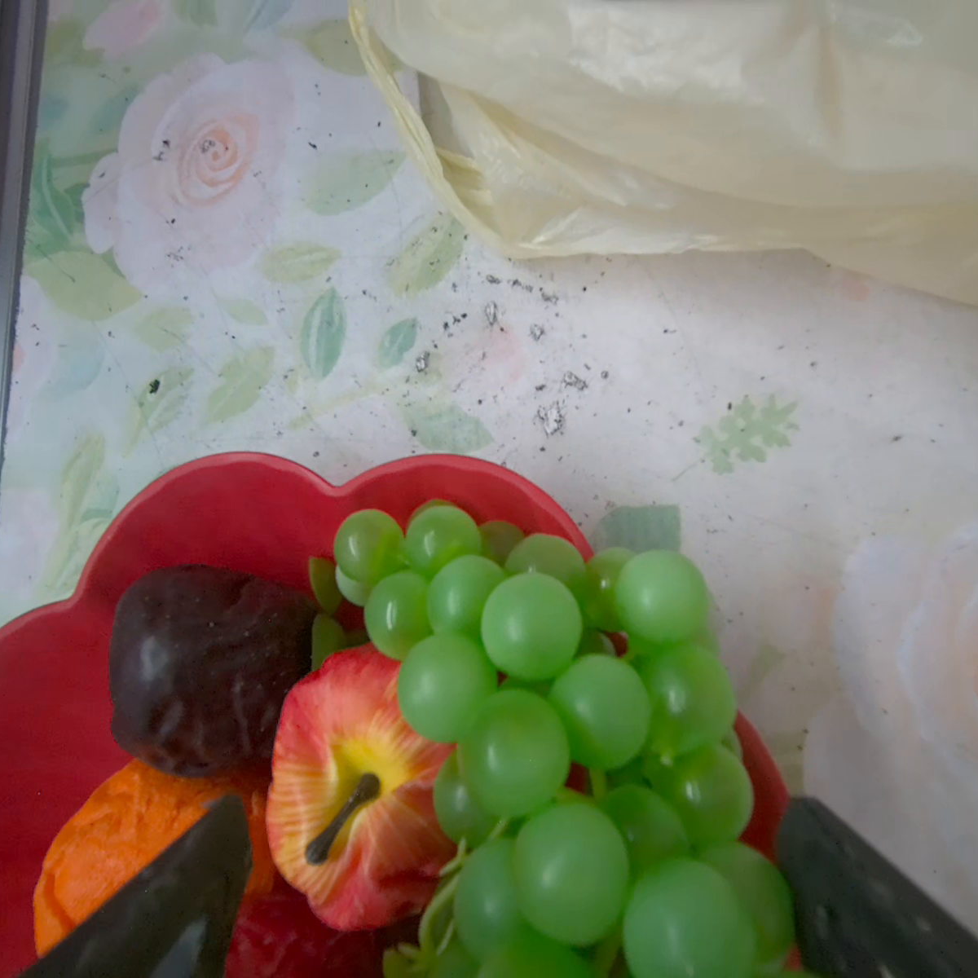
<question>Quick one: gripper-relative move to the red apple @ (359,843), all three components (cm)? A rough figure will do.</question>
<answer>3 centimetres to the left, 3 centimetres down and 2 centimetres forward.</answer>
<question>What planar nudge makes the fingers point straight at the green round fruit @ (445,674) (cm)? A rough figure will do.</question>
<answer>The offset is 1 centimetre to the left and 2 centimetres up.</answer>
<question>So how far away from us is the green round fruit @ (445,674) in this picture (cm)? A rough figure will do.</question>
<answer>10 centimetres.</answer>
